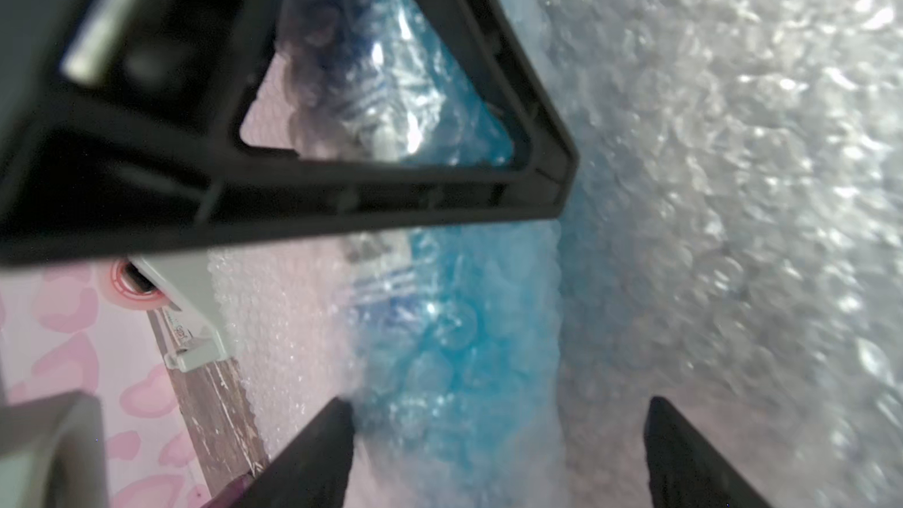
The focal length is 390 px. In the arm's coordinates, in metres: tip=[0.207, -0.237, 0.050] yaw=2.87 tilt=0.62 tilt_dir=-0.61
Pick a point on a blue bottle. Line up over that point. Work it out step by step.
Blue bottle: pixel (454, 343)
Where the gripper would land: (497, 416)
Gap right in the image ≈ -0.004 m
Gap up in the image ≈ 0.025 m
Image right, in the arm's axes = (cos(yaw), sin(yaw)) = (cos(2.87), sin(2.87)) = (-0.963, 0.268)
Image up, in the arm's axes = (-sin(yaw), cos(yaw)) = (-0.268, -0.963)
Move = gap right * image right + gap up * image up = -0.004 * (-0.963, 0.268) + 0.025 * (-0.268, -0.963) = (-0.003, -0.025) m
Target = tip + move = (0.207, -0.237) + (-0.003, -0.025) = (0.204, -0.262) m
Distance to move = sqrt((-0.003)^2 + (-0.025)^2) = 0.025 m
Lined up already (within 0.02 m)? 0.025 >= 0.02, so no
